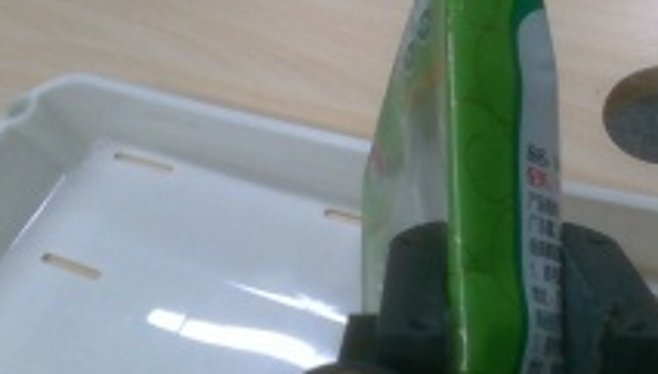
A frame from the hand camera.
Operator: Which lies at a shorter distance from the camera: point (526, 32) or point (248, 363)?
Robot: The closer one is point (526, 32).
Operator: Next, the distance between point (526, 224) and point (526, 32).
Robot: Best guess: 25 mm.
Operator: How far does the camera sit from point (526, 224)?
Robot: Point (526, 224) sits about 83 mm away.
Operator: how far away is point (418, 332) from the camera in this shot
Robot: The camera is 75 mm from point (418, 332).
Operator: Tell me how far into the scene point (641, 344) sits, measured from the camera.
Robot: The depth is 69 mm.
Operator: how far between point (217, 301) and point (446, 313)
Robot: It comes to 203 mm.
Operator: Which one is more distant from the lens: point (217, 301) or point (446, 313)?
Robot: Point (217, 301) is deeper.
